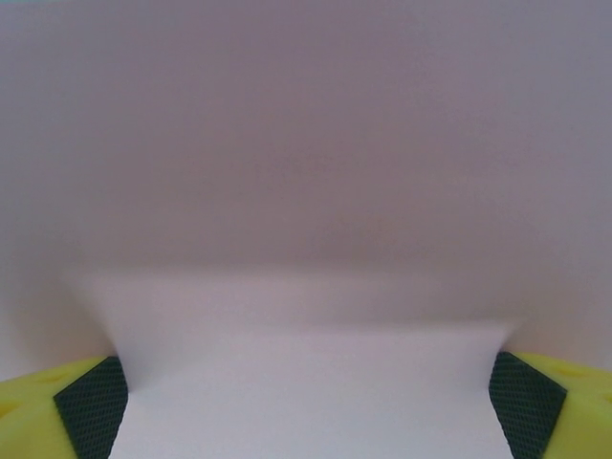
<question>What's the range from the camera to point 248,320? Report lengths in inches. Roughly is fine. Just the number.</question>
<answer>3</answer>
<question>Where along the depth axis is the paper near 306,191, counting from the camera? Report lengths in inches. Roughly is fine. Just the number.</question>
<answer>3</answer>
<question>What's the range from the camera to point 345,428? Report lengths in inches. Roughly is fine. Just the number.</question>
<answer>4</answer>
